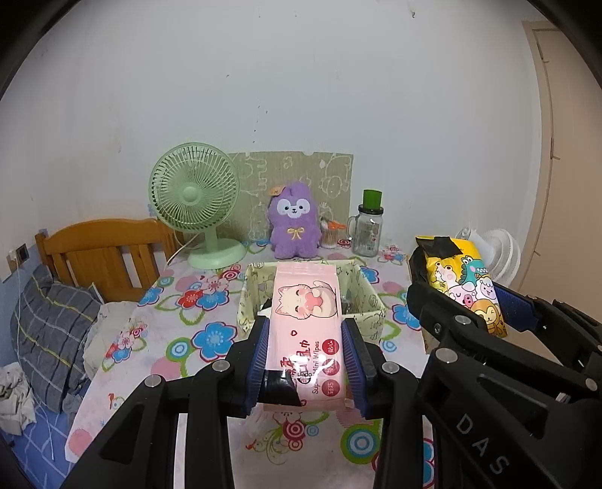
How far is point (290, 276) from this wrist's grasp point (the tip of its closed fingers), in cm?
2.9

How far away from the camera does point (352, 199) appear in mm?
716

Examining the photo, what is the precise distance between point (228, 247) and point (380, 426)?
57.6cm

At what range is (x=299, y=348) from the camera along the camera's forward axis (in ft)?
0.358

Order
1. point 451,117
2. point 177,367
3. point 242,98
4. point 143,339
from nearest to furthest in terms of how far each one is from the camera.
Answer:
point 177,367, point 143,339, point 242,98, point 451,117

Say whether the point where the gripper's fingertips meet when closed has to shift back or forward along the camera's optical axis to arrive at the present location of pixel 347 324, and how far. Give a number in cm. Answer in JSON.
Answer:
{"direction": "back", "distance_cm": 2.0}

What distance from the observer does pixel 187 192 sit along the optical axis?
1.409ft

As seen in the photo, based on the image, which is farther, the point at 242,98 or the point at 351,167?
the point at 351,167

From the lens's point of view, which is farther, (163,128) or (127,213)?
(127,213)

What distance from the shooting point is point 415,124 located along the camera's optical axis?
602 mm

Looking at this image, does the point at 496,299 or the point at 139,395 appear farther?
the point at 496,299

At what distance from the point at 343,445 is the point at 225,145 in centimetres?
74.2

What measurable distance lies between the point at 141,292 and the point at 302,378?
925mm

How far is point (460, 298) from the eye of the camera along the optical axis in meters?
0.103

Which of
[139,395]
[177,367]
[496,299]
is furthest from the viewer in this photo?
[177,367]

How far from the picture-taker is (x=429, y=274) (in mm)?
117

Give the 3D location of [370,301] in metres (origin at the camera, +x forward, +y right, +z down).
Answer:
(0.335, 0.100, 0.058)

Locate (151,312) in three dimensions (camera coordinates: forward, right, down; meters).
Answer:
(0.406, -0.323, 0.105)

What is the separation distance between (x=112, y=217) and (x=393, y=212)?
3.371ft

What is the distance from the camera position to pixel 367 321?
288mm

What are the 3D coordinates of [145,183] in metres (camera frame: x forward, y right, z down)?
(0.606, -0.527, -0.264)

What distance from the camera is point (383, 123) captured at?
601mm

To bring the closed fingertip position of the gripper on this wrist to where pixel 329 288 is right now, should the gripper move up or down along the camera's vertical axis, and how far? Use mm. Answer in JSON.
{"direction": "up", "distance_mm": 20}

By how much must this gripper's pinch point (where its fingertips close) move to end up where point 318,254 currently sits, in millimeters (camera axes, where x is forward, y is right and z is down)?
(530, 44, -58)

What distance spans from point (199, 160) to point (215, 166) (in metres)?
0.038

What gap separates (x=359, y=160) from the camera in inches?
25.86

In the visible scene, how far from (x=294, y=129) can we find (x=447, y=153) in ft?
1.794
